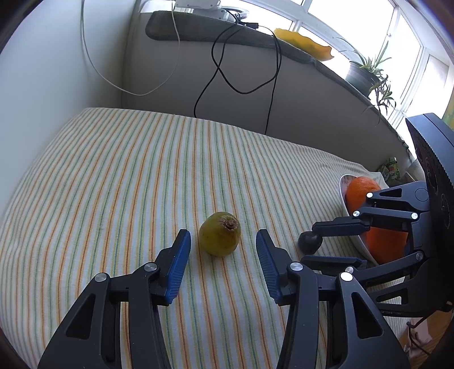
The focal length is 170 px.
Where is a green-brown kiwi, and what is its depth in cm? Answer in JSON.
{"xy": [220, 238], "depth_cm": 11.6}
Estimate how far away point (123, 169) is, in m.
0.15
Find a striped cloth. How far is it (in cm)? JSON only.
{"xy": [127, 176], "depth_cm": 14.8}
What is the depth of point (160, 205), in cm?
14.1
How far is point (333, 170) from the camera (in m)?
0.29
